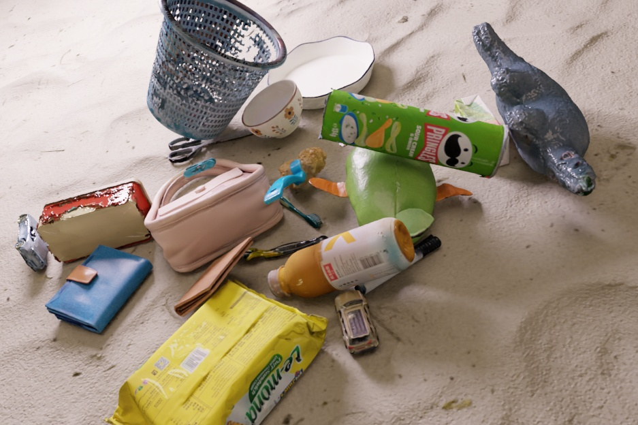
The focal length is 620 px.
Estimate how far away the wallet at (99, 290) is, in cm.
92.0
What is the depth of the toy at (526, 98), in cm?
85.7
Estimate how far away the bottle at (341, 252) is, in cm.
78.8
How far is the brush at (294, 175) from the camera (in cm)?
88.9
